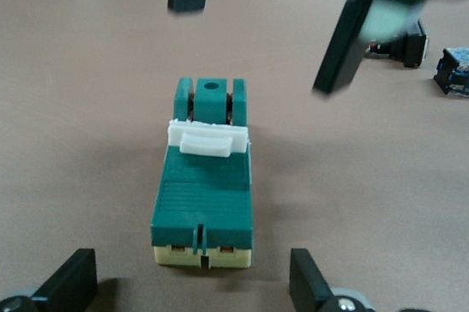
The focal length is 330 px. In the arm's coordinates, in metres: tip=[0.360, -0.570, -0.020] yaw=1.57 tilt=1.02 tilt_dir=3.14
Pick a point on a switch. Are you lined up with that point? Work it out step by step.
Switch: at (203, 199)
Spot straight below the gripper: (193, 269)
Offset right in the picture ≈ 0.006 m
Offset up in the picture ≈ 0.010 m
Picture right, in the arm's axes = (cos(yaw), sin(yaw)) = (cos(1.57), sin(1.57)) = (0.001, 1.000)
Picture up, in the arm's axes = (-sin(yaw), cos(yaw)) = (-1.000, 0.001)
Move = offset right × picture right + offset up × picture up = 0.006 × (0.001, 1.000) + 0.010 × (-1.000, 0.001) = (-0.010, 0.006) m
Goal = tip + move = (0.360, -0.570) + (-0.010, 0.006) = (0.350, -0.564) m
Length of the move = √((-0.010)² + 0.006²) = 0.012 m
Lined up (within 0.02 m)? 0.012 < 0.02, so yes
